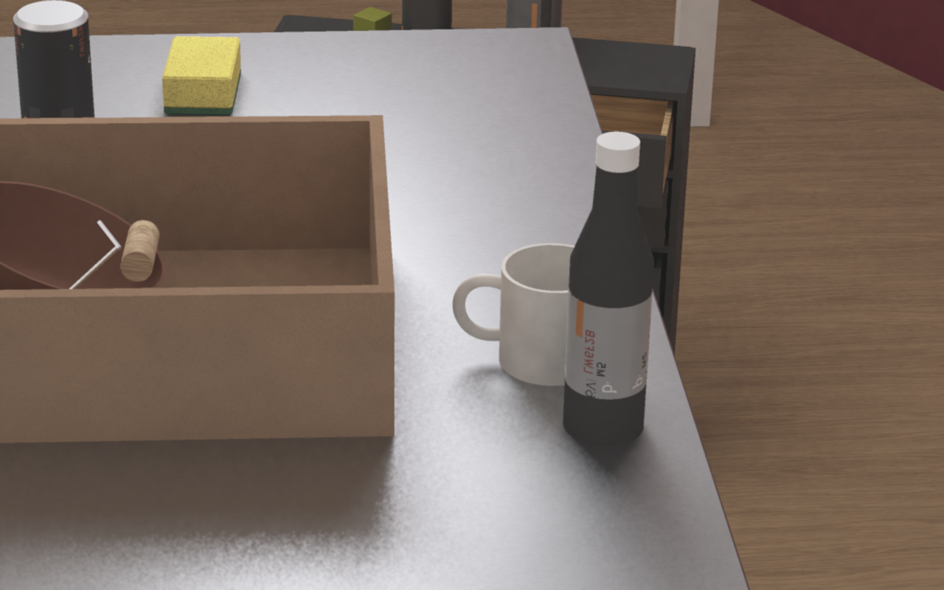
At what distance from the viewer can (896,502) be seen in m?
3.342

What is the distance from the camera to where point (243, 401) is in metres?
1.705

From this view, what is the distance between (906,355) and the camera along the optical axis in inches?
145.82

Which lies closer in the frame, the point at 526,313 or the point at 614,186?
the point at 614,186

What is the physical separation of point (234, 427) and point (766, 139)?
2.800 meters

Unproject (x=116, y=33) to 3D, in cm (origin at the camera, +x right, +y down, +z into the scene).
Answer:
(-72.0, -52.9, 478.1)

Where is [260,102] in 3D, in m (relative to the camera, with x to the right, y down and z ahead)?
(-0.200, -0.183, 2.239)

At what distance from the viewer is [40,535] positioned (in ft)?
5.280

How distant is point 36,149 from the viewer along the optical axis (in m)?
1.915

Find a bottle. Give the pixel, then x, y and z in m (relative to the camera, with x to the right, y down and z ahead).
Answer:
[609, 305], at (0.097, 0.008, 1.664)

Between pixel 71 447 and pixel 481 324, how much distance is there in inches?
13.84

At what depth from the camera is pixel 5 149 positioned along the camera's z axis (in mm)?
1913

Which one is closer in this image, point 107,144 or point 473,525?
point 473,525

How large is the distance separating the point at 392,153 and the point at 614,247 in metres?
0.534

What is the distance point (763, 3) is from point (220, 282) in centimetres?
321.2

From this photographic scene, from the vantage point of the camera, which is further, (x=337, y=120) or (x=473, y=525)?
(x=337, y=120)

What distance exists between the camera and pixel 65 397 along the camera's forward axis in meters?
1.694

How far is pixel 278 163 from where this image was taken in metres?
1.934

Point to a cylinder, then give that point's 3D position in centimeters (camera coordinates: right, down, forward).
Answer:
[139, 251], at (-24.8, -3.3, 176.2)
